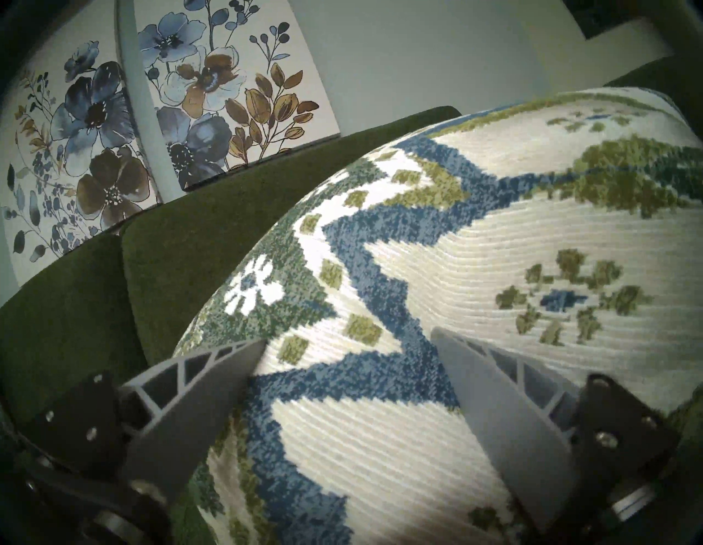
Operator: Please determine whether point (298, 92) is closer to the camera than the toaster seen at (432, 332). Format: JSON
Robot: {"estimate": null}
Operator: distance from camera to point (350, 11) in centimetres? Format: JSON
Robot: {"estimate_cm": 92.8}
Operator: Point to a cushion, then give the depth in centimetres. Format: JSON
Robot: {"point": [494, 247], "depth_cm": 9.9}
